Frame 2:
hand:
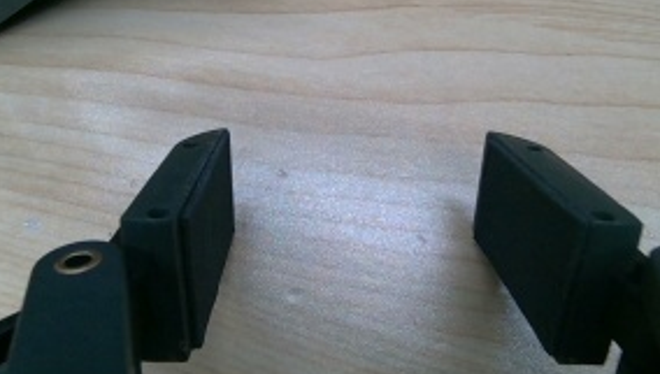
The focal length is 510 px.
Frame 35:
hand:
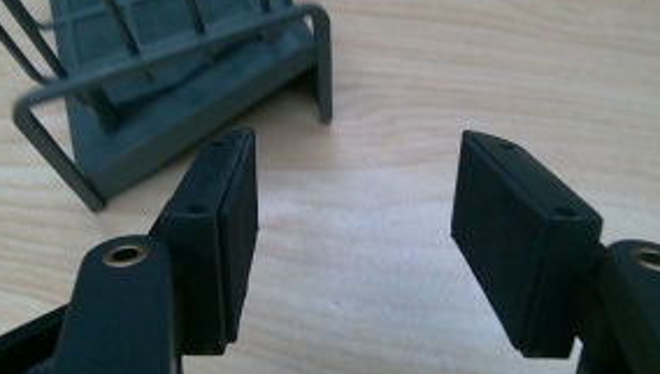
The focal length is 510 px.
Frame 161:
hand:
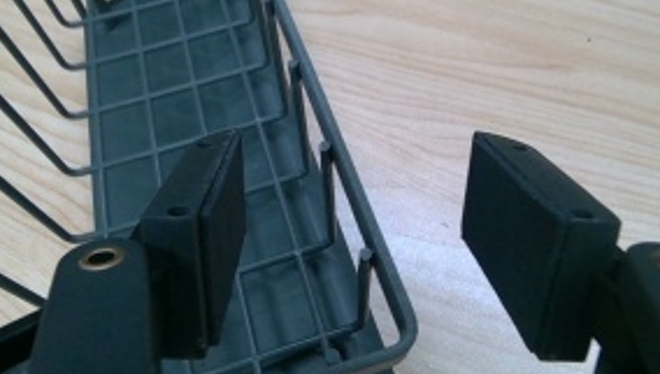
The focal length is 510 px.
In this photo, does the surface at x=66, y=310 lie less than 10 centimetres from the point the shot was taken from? Yep.
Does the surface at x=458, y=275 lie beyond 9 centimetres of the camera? Yep.
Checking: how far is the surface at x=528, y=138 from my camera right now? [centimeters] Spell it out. Twenty-three centimetres.
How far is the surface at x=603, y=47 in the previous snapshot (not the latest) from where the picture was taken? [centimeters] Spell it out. Twenty-one centimetres.
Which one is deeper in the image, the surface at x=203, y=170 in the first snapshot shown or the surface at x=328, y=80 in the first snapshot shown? The surface at x=328, y=80 in the first snapshot shown.
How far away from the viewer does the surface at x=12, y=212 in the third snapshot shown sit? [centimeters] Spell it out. Twenty-two centimetres.
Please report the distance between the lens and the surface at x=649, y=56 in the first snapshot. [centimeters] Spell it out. Thirteen centimetres.
